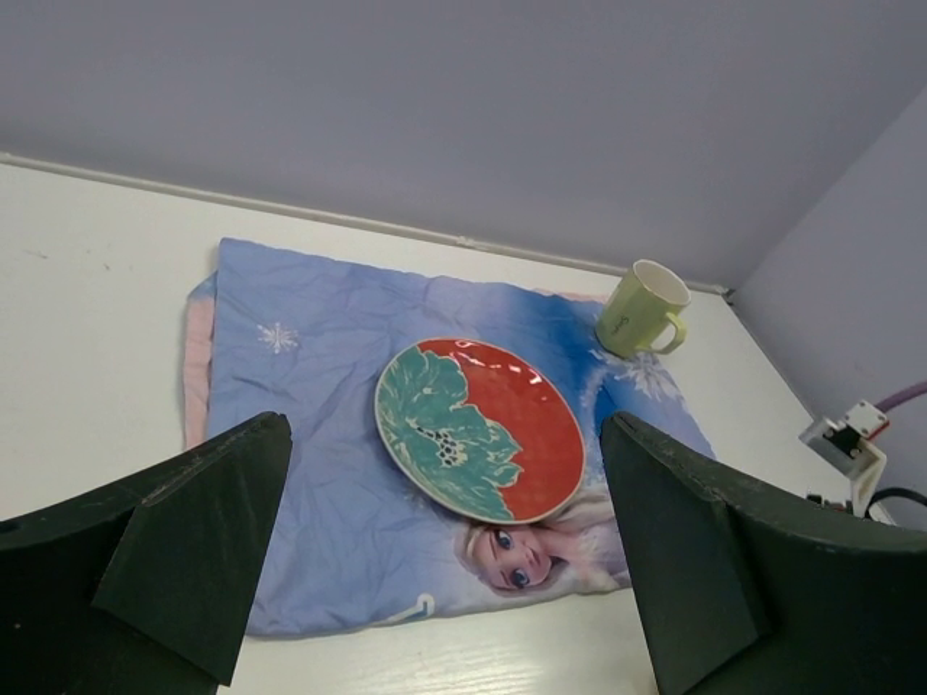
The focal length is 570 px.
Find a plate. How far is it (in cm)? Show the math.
Position in the image: (474, 423)
Edges: (402, 352), (558, 508)
Size in pixels = √((558 - 402)² + (508 - 352)²) = 221 px
Actual size ≈ 21.0 cm
Depth = focal length · actual size / size in pixels = 570 · 21.0 / 221 = 54.2 cm
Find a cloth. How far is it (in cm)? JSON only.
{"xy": [294, 333], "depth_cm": 55.0}
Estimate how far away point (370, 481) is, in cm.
46.9
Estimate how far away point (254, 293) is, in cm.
56.5
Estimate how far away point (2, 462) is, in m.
0.378
